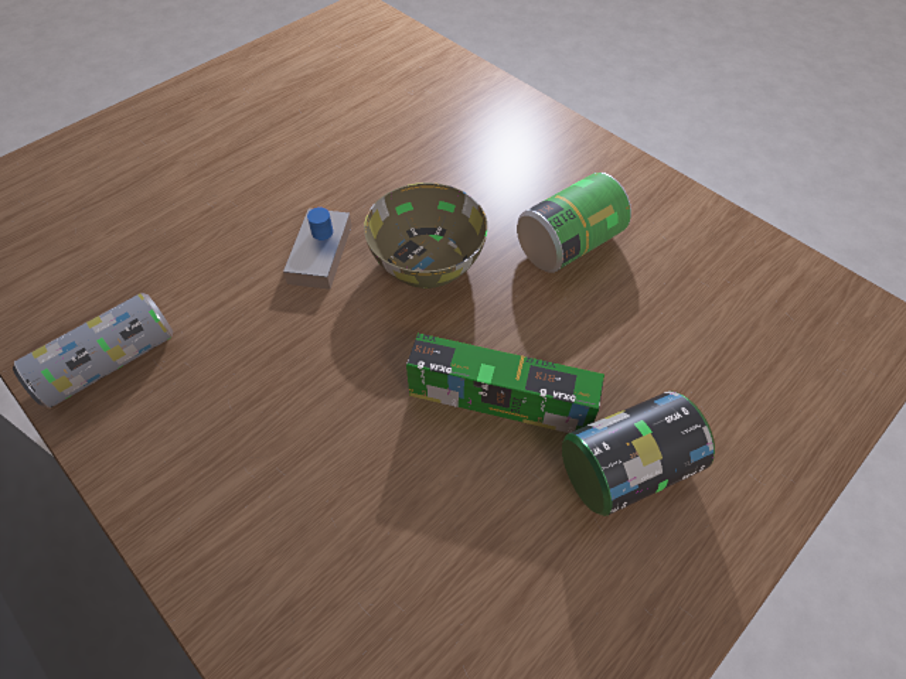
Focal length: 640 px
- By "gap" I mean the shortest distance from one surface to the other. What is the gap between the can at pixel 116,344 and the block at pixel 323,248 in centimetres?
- About 13 cm
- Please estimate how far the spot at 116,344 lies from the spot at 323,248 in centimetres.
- About 23 cm
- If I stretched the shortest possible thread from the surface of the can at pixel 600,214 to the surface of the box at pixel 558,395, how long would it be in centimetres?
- About 14 cm
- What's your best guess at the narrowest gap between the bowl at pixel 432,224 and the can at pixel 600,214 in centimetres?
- About 4 cm
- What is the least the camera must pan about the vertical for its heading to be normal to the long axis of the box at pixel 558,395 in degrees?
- About 15°
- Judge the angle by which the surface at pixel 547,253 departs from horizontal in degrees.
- About 90°
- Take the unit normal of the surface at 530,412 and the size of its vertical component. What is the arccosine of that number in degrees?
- About 90°
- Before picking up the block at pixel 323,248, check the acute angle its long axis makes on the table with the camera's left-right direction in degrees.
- About 81°
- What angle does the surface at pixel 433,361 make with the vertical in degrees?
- About 90°
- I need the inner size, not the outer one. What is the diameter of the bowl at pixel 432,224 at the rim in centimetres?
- About 13 cm
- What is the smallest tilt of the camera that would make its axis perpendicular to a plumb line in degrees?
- About 55°
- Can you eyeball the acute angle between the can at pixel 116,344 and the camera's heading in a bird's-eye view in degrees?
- About 49°
